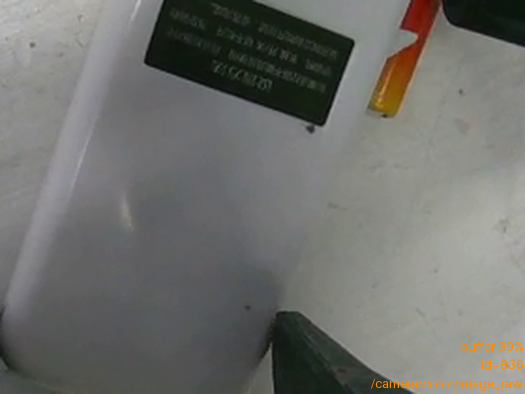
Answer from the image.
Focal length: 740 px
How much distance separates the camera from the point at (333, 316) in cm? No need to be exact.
17 centimeters
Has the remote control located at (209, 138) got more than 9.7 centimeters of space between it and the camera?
yep
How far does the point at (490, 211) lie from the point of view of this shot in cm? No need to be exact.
18 centimeters
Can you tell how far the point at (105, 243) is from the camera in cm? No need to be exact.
13 centimeters
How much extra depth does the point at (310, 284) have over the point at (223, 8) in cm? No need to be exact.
4 centimeters
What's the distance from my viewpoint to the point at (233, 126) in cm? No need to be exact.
14 centimeters
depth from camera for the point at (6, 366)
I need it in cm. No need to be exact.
15 centimeters
